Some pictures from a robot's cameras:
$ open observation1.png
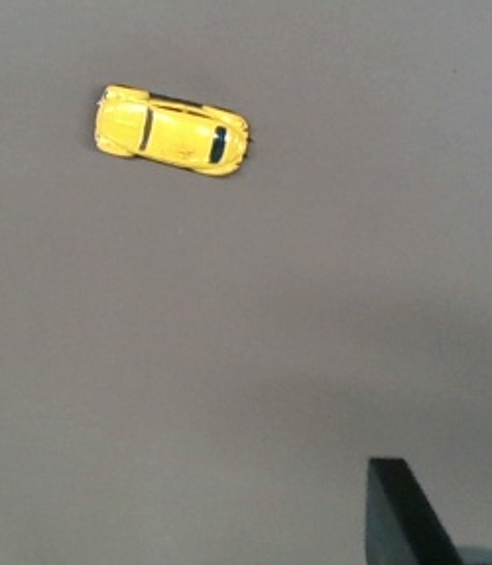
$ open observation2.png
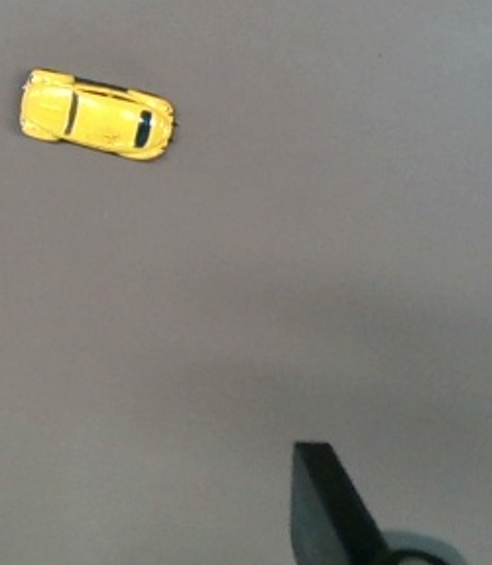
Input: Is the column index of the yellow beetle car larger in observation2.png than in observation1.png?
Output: No.
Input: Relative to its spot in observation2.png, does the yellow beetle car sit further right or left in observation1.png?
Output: Right.
